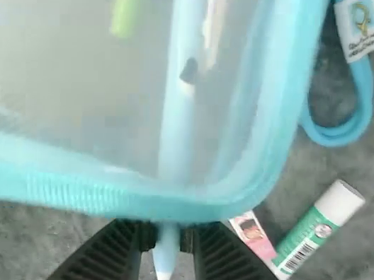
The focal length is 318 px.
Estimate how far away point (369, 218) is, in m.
0.214
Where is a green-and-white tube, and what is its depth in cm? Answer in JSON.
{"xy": [317, 230], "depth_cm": 19.8}
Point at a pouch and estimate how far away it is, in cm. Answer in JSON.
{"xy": [63, 98], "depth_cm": 15.6}
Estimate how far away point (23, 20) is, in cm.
14.9
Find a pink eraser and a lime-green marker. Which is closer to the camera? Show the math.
Pink eraser: pixel (251, 232), depth ≈ 20.0 cm
Lime-green marker: pixel (124, 13), depth ≈ 15.0 cm
Depths: 15.0 < 20.0
Closer: lime-green marker
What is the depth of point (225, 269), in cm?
9.4
